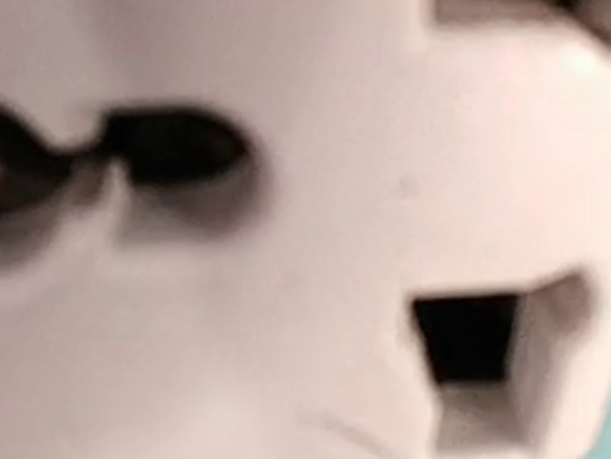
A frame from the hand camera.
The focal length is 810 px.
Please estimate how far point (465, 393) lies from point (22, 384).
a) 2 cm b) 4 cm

a

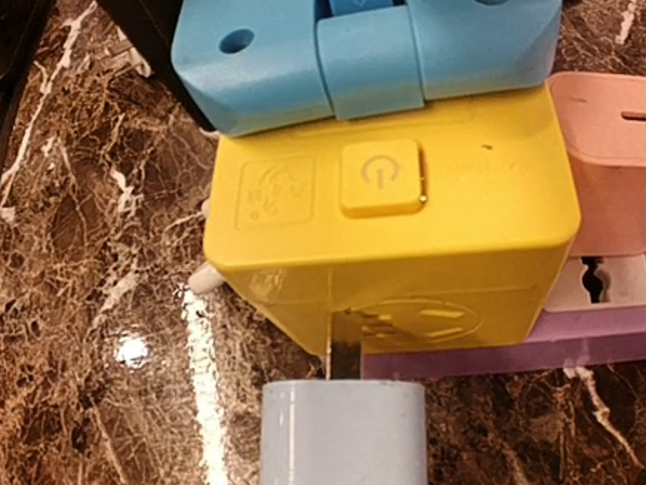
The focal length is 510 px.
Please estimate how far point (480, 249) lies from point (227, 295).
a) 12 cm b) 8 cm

a

